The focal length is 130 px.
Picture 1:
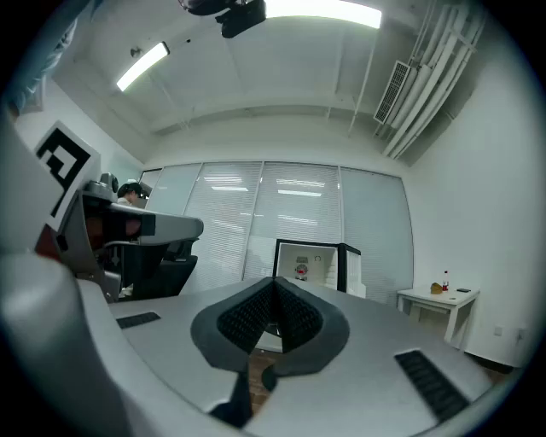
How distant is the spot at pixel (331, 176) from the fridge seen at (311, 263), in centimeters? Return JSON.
{"result_cm": 123}
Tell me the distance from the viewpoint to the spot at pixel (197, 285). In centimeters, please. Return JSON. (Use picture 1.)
{"result_cm": 137}
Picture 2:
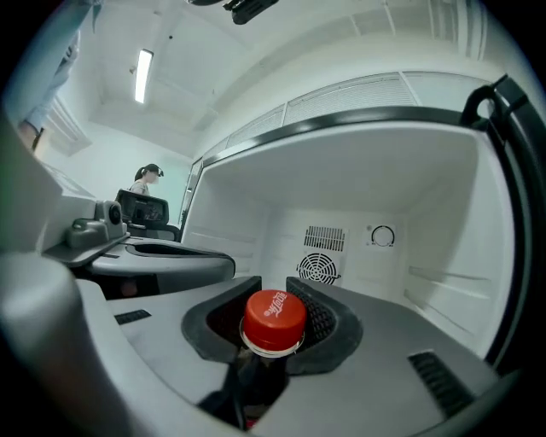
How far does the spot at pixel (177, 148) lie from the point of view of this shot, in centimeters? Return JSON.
{"result_cm": 279}
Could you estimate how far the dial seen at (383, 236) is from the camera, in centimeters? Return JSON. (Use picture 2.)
{"result_cm": 21}
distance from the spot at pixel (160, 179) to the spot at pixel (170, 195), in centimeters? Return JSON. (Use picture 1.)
{"result_cm": 65}
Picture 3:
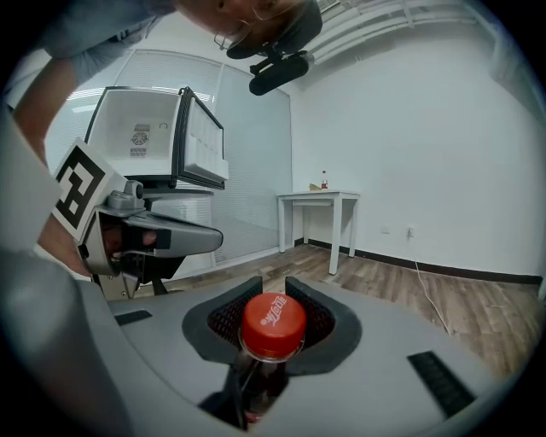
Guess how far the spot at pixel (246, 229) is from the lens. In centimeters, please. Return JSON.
{"result_cm": 140}
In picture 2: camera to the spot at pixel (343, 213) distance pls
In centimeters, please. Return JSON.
{"result_cm": 26}
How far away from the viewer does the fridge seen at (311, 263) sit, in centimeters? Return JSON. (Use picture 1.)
{"result_cm": 94}
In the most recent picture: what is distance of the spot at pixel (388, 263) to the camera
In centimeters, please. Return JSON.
{"result_cm": 107}
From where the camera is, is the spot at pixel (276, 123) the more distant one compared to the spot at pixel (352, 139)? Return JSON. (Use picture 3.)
{"result": true}
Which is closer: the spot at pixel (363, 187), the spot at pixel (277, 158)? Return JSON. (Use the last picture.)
{"result": "spot at pixel (363, 187)"}
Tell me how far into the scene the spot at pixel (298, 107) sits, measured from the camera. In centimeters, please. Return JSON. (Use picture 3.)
{"result_cm": 174}
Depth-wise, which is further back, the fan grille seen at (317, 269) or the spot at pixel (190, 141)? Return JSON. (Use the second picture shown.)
{"result": "spot at pixel (190, 141)"}
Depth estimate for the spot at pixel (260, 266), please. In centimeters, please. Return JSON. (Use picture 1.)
{"result_cm": 138}
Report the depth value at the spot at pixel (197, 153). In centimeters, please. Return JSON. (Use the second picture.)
{"result_cm": 289}
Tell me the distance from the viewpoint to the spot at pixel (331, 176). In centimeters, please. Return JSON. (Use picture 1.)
{"result_cm": 163}
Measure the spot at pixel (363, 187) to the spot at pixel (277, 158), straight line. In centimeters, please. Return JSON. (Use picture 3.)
{"result_cm": 110}
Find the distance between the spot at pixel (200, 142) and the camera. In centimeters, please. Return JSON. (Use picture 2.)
{"result_cm": 302}
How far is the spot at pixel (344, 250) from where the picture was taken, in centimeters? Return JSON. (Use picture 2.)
{"result_cm": 24}
